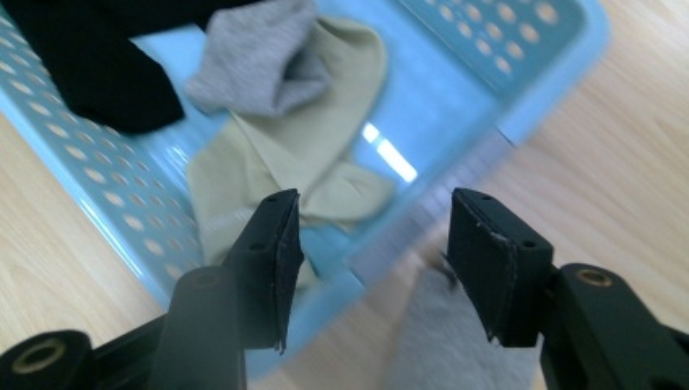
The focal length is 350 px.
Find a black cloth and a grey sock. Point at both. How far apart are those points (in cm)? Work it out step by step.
Black cloth: at (112, 85), depth ~ 21.6 cm
Grey sock: at (262, 77), depth ~ 18.2 cm
Gap in the image plane ~ 10.0 cm
Depth gap = 21.6 - 18.2 = 3.4 cm
Straight-line distance = sqrt(gap in the image plane**2 + depth gap**2) = sqrt(10.0**2 + 3.4**2) = 10.6 cm
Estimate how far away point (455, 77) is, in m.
0.222
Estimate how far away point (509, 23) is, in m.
0.175
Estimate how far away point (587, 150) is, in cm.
21.4
